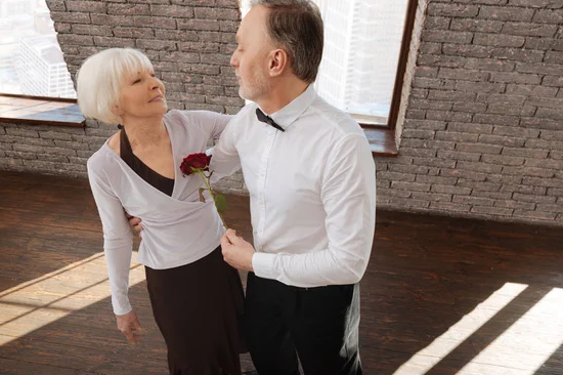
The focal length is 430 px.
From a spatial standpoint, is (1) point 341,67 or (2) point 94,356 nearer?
(2) point 94,356

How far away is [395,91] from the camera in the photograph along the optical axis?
304cm

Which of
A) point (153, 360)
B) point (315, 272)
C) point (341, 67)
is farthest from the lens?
point (341, 67)

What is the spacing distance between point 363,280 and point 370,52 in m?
1.52

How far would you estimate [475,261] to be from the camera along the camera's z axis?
279cm

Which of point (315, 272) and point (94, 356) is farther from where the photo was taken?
point (94, 356)

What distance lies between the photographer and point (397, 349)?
2.24 metres

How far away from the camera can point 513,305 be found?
8.11ft

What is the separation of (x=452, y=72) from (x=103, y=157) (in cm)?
212

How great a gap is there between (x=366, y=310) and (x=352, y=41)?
175 centimetres

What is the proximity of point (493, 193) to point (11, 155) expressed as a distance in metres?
3.87

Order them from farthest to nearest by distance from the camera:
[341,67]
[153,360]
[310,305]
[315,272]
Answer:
1. [341,67]
2. [153,360]
3. [310,305]
4. [315,272]

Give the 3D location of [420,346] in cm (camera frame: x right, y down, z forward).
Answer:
(73, 84, 225)

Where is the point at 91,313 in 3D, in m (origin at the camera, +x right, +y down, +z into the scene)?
(-1.08, 0.71, 2.45)

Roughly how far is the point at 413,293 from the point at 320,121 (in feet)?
5.62

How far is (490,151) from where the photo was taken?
2875 mm

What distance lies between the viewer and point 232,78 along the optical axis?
2893 millimetres

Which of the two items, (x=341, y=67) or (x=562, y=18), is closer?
(x=562, y=18)

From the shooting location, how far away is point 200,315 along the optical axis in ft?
5.59

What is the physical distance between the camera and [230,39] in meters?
2.76

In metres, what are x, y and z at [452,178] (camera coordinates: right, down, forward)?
(1.22, -0.06, 3.04)

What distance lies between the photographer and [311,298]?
147 centimetres

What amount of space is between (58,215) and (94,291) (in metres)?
0.94
